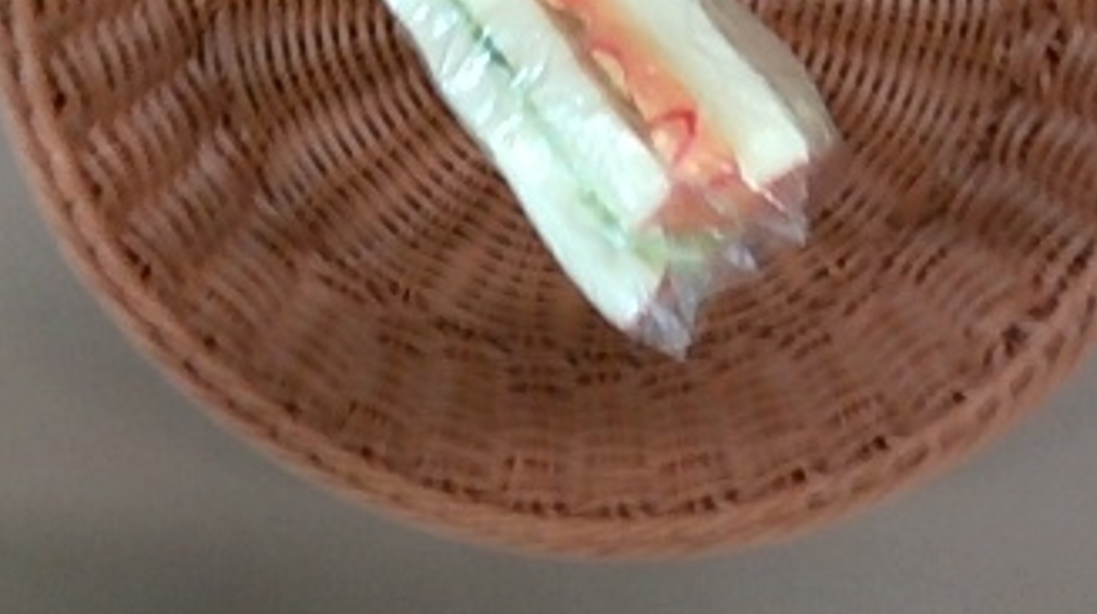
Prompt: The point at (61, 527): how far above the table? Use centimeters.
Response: approximately 0.0 cm

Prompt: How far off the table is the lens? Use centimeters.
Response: approximately 34.8 cm

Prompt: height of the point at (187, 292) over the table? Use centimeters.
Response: approximately 4.4 cm

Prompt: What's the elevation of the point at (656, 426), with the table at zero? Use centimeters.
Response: approximately 2.9 cm

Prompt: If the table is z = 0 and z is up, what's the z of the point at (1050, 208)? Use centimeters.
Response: approximately 3.6 cm

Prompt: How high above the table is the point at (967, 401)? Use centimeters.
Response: approximately 5.5 cm

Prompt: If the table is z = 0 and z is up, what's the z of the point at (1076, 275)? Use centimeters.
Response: approximately 5.2 cm

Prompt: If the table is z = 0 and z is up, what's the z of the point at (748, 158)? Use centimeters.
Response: approximately 12.4 cm

